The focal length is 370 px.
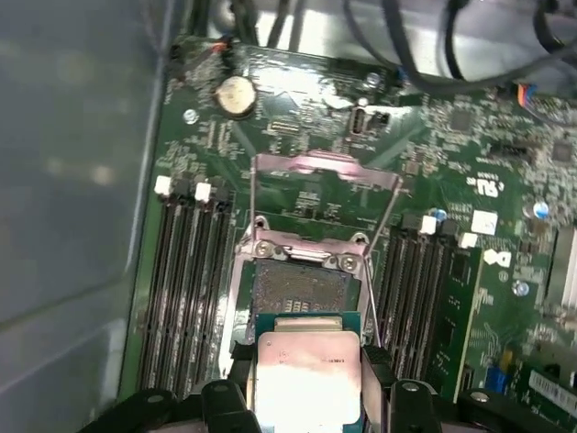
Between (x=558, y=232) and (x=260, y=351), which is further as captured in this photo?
(x=558, y=232)

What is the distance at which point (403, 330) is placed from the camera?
19.9 centimetres

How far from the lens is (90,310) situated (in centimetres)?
16.2

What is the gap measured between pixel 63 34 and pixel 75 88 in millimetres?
18

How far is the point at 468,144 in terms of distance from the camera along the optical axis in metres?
0.200

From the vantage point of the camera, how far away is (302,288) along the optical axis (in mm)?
198

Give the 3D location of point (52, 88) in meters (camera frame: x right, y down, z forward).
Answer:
(-0.073, -0.040, 0.112)

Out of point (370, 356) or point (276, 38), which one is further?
point (276, 38)

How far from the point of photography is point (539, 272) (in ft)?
0.658

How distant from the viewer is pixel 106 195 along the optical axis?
160 millimetres

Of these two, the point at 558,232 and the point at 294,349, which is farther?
the point at 558,232

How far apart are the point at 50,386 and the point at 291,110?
16.8 cm

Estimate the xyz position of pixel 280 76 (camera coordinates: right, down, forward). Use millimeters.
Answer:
(-5, -77, 200)

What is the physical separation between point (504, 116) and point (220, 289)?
18.3 centimetres

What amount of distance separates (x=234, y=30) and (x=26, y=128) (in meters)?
0.143

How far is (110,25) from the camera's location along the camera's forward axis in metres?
0.138

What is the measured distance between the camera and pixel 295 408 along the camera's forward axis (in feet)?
0.484

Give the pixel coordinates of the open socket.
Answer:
(300, 286)

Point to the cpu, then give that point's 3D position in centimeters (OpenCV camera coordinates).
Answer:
(305, 371), at (0.7, 6.3, 14.8)
